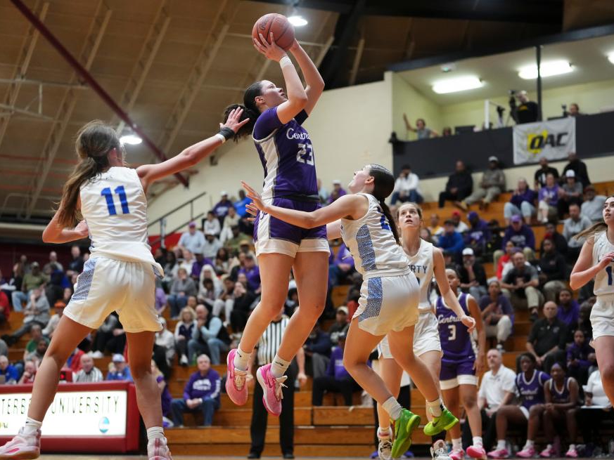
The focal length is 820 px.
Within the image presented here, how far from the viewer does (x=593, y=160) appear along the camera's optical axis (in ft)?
66.6

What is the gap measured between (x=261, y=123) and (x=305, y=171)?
46cm

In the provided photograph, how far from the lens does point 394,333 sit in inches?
239

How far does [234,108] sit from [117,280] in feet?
5.43

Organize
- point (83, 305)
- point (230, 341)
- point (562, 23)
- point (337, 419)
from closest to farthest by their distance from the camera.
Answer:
1. point (83, 305)
2. point (337, 419)
3. point (230, 341)
4. point (562, 23)

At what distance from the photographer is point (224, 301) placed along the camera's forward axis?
16.6 meters

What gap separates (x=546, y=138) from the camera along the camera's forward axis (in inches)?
816

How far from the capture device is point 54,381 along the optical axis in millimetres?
4990

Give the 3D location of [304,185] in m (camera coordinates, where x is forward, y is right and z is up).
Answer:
(5.81, -0.02, 0.32)

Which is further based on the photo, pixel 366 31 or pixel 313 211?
pixel 366 31

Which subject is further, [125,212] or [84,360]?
[84,360]

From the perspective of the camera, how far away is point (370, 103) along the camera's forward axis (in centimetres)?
2318

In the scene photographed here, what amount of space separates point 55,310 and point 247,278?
15.2 feet

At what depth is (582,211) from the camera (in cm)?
1655

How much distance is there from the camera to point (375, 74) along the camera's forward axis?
24.2 meters

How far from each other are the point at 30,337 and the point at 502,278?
1047 cm

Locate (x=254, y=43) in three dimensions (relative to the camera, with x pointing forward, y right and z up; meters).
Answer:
(6.06, -0.39, 1.38)

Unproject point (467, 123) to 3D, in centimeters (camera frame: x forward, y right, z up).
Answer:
(2497, 489, 324)

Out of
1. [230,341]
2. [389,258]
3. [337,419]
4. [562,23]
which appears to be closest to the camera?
[389,258]

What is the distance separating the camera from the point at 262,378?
6103 mm

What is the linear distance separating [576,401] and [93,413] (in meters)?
6.35

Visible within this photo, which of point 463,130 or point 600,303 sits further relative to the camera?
point 463,130

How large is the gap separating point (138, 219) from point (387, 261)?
1.82 metres
